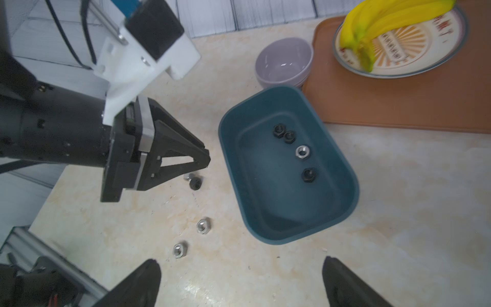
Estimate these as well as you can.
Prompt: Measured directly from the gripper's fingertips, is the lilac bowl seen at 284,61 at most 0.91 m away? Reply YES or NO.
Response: YES

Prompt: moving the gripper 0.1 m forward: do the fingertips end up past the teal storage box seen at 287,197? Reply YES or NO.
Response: NO

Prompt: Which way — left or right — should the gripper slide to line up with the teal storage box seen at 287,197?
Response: Right

